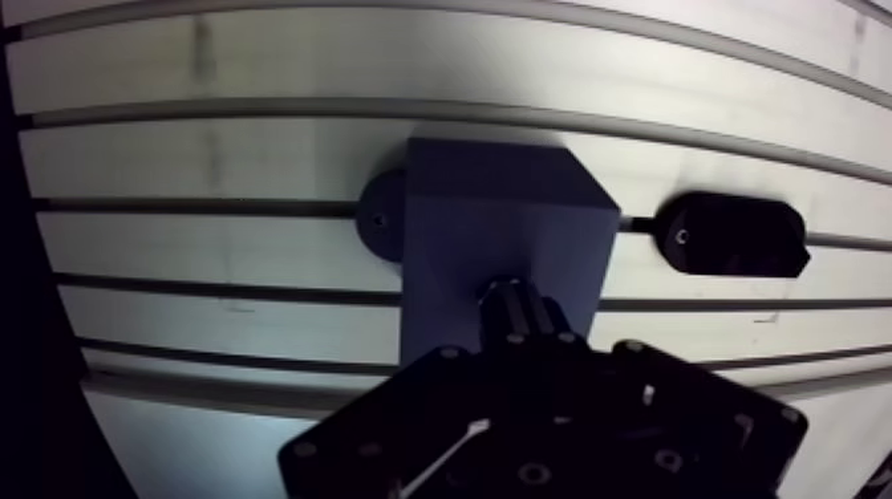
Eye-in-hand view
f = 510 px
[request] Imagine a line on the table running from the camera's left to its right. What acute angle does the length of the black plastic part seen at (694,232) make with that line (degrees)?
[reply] Around 10 degrees
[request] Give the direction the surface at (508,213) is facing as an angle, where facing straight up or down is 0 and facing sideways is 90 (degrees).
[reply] Around 8 degrees
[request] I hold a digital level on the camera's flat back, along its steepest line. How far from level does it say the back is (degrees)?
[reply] Around 29 degrees
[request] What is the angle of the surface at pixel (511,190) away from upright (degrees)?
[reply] Around 1 degree
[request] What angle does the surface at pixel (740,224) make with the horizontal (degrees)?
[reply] Around 64 degrees
